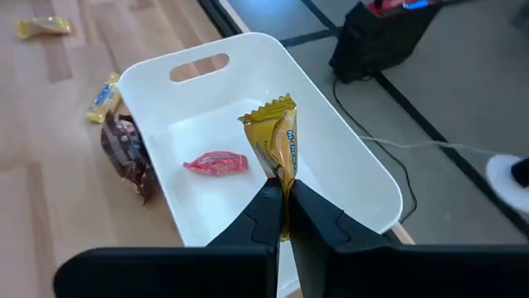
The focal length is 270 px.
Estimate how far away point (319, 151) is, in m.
0.24
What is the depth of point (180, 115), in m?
0.27
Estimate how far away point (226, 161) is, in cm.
24.4
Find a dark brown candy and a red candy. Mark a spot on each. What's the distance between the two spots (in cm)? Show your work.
Dark brown candy: at (121, 143), depth ≈ 23.5 cm
Red candy: at (217, 162), depth ≈ 24.3 cm
Difference in the image plane ≈ 8.5 cm
Depth difference = 24.3 − 23.5 = 0.8 cm
Distance = √(difference in the image plane² + depth difference²) = √(8.5² + 0.8²) = 8.5 cm
